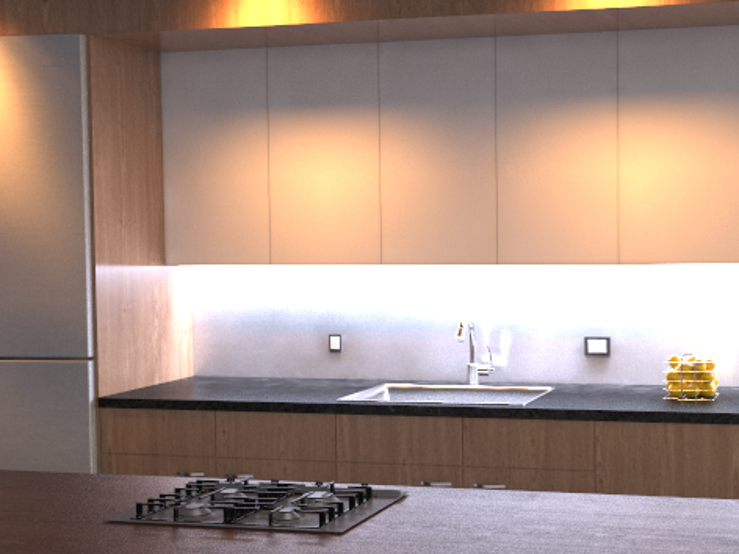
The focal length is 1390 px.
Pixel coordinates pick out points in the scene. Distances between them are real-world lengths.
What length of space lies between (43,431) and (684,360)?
2.49 meters

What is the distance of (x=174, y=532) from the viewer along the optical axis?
3376 mm

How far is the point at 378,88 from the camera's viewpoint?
561 cm

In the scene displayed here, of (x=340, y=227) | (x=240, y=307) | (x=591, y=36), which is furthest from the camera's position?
(x=240, y=307)

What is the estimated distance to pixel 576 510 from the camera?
3.50 m

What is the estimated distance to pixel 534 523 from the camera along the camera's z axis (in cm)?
336

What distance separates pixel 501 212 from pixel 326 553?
2.57 metres

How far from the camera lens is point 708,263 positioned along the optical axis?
17.0 ft

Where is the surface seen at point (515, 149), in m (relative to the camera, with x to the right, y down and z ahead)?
(0.58, -0.50, 5.43)

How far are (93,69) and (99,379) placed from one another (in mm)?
1194

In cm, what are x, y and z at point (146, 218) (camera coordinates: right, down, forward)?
(-91, -24, 583)

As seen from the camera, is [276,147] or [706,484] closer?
[706,484]

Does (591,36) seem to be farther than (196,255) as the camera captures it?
No

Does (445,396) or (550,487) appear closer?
(550,487)

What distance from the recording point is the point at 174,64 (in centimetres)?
592

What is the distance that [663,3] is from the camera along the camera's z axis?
4675 mm

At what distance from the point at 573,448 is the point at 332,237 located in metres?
1.45

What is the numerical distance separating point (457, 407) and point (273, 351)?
1.33 metres

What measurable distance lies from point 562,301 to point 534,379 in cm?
35

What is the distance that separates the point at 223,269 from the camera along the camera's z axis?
6.14 meters

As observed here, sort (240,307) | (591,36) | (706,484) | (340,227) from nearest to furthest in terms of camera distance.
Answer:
(706,484)
(591,36)
(340,227)
(240,307)

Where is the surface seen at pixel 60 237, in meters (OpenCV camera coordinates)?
(-1.18, -0.15, 5.45)

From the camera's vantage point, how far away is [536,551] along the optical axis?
307cm
